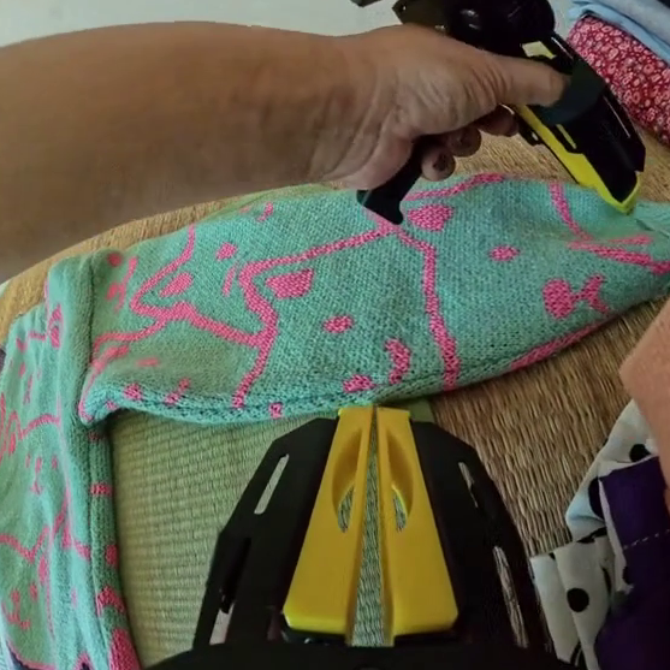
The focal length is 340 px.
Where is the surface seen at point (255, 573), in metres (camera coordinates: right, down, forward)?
(-0.018, 0.048, 0.058)

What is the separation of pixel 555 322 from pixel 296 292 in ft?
0.487

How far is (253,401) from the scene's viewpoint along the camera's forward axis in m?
0.181

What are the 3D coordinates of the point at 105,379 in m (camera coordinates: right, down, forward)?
(-0.157, 0.021, 0.203)

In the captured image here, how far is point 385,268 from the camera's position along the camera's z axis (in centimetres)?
20.1

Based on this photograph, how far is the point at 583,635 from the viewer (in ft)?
0.230

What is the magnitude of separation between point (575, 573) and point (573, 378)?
0.101 metres

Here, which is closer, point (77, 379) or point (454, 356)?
point (454, 356)

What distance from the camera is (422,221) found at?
0.692ft

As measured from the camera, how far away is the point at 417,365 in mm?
164

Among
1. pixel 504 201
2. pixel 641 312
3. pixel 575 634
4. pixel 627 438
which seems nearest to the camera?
pixel 575 634

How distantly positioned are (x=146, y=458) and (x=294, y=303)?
0.144m

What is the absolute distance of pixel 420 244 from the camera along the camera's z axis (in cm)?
20.2

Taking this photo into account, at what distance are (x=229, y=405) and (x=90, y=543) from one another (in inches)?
5.69

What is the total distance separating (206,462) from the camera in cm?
18.6

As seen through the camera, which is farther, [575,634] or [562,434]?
[562,434]

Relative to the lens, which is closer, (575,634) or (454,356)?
(575,634)

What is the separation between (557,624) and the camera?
82mm

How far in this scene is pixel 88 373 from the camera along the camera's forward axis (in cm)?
23.1

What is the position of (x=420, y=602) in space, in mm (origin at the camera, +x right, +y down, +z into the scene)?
(16, 51, 50)

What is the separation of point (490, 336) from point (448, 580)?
128 millimetres

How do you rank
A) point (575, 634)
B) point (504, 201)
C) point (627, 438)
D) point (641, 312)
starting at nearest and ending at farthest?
point (575, 634) → point (627, 438) → point (641, 312) → point (504, 201)

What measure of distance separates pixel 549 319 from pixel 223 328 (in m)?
0.194
